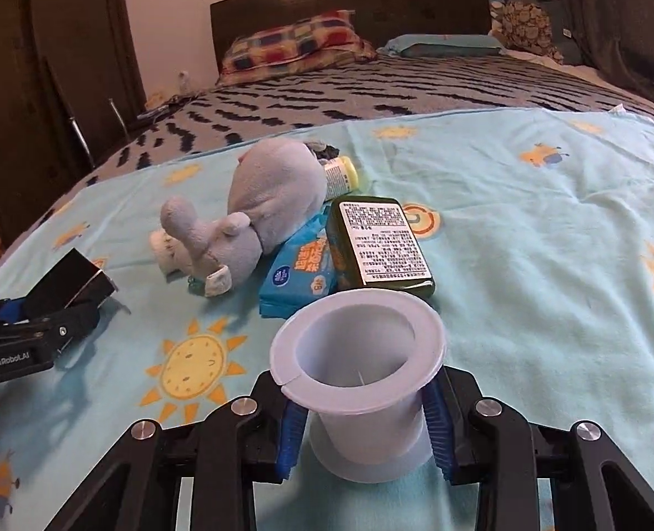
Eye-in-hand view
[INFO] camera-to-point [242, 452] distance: 6.6 cm
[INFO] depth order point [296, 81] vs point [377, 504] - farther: Point [296, 81]
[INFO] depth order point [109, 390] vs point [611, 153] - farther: Point [611, 153]
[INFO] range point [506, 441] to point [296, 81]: 121.8 cm
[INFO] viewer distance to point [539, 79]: 72.1 cm
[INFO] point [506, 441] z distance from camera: 5.8 cm
